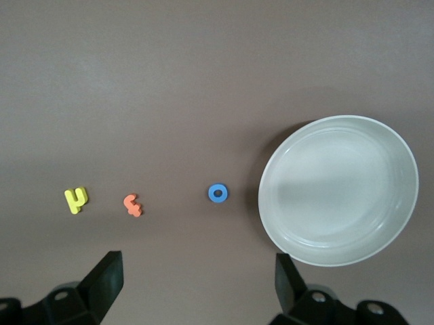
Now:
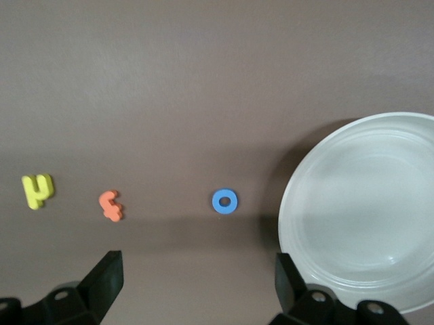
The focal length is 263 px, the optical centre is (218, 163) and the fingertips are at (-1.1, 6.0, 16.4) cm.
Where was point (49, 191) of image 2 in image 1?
[84, 199]
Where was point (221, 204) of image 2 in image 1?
[215, 196]
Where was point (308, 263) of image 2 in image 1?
[282, 228]
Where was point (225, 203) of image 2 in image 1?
[218, 194]
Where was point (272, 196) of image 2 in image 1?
[253, 185]
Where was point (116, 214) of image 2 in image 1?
[137, 211]
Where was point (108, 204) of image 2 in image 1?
[130, 204]
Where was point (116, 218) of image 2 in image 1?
[138, 214]
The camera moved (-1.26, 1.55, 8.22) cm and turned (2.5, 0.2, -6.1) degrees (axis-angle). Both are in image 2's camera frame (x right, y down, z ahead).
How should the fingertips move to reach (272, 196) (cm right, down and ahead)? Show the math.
In image 1: (253, 185)
Lens distortion: small
With the camera's turn undone = (253, 185) rotated by (-2.5, -0.2, 6.1) degrees = (249, 200)
Disparity in x = 249 − 272 = -23 px
Pixels from centre = 249 − 218 = 31 px
Depth = (focal length × move right − pixels from centre × move ahead) ÷ disparity = (263 × (-1.26) − 31 × 8.22) ÷ (-23) = (-331.38 − 254.82) ÷ (-23) = -586.2 ÷ (-23) = 25.5 cm
Right of the camera = (x − centre x) × depth ÷ focal length = (272 − 218) × 25.5 ÷ 263 = 5.2 cm
Down from the camera = (y − centre y) × depth ÷ focal length = (196 − 163) × 25.5 ÷ 263 = 3.2 cm
From the fingertips = (right, down, depth) − fingertips = (5.2, 3.2, 25.5) − (-1.1, 6.0, 16.4) = (6.3, -2.8, 9.1) cm
Is that point where the fingertips would close? no
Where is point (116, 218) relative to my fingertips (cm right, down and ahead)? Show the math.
In image 1: (138, 214)
Lens distortion: small
With the camera's turn undone = (138, 214) rotated by (-2.5, -0.2, 6.1) degrees = (131, 217)
Disparity in x = 131 − 116 = 15 px
Pixels from centre = 131 − 218 = -87 px
Depth = (focal length × move right − pixels from centre × move ahead) ÷ disparity = (263 × (-1.26) − (-87) × 8.22) ÷ 15 = (-331.38 − (-715.14)) ÷ 15 = 383.76 ÷ 15 = 25.6 cm
Right of the camera = (x − centre x) × depth ÷ focal length = (116 − 218) × 25.6 ÷ 263 = -9.9 cm
Down from the camera = (y − centre y) × depth ÷ focal length = (218 − 163) × 25.6 ÷ 263 = 5.4 cm
From the fingertips = (right, down, depth) − fingertips = (-9.9, 5.4, 25.6) − (-1.1, 6.0, 16.4) = (-8.8, -0.6, 9.2) cm
Is that point where the fingertips would close? no
